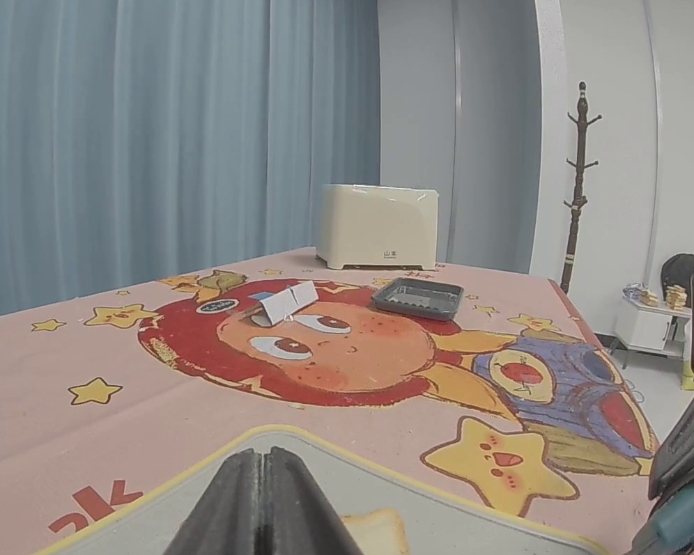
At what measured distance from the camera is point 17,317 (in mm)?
285

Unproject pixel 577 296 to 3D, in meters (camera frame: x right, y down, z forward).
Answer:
(1.622, 0.135, 2.430)

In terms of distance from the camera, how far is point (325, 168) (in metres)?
2.068

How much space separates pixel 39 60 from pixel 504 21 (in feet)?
9.958

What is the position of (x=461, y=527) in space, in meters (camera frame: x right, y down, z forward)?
(0.056, 0.108, 0.143)

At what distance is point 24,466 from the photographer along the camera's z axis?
0.121 m

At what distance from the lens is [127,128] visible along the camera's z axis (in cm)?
87.7

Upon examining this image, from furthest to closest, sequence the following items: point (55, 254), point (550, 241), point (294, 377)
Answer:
point (550, 241) → point (55, 254) → point (294, 377)

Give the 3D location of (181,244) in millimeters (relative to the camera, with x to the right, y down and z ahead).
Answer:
(-569, -118, 1168)

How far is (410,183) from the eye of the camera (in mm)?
2916

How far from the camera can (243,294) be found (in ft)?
1.551

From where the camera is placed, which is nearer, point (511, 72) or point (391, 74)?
point (511, 72)

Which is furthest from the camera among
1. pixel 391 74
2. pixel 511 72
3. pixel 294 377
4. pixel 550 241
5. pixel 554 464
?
pixel 391 74

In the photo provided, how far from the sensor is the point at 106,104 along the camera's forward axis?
79.7 cm

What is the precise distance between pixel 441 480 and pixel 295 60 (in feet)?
6.313

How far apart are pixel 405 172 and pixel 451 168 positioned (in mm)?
368

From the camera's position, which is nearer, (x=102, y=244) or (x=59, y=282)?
(x=59, y=282)

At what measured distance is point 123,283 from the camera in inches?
37.58

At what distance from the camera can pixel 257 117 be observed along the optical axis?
1435 mm

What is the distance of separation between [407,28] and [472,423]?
10.635 feet

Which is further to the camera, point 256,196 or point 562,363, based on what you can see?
point 256,196

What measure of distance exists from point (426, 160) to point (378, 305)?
263.1 centimetres

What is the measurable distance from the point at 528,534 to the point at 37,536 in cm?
20.9
